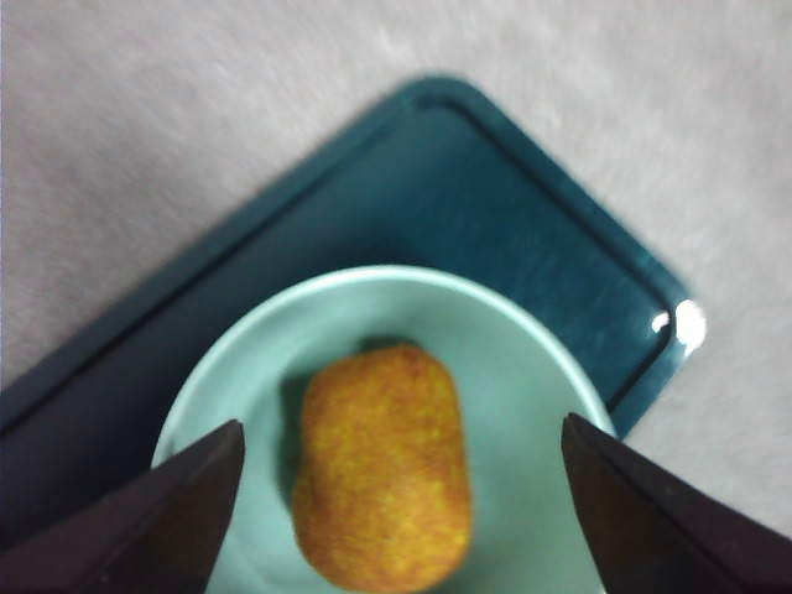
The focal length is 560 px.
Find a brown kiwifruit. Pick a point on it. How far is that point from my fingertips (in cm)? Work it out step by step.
Where the fingertips would meet: at (409, 432), depth ~ 12.3 cm
Brown kiwifruit: at (385, 467), depth ~ 15.7 cm
Forward = object depth - fingertip depth = 15.7 - 12.3 = 3.4 cm
Right of the fingertips ~ -0.7 cm
Down from the fingertips ~ 1.8 cm
Straight-line distance = sqrt(forward**2 + right**2 + down**2) = sqrt(3.4**2 + (-0.7)**2 + 1.8**2) = 3.9 cm
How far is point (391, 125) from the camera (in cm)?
24.4
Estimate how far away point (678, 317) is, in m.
0.23
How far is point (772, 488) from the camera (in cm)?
22.2
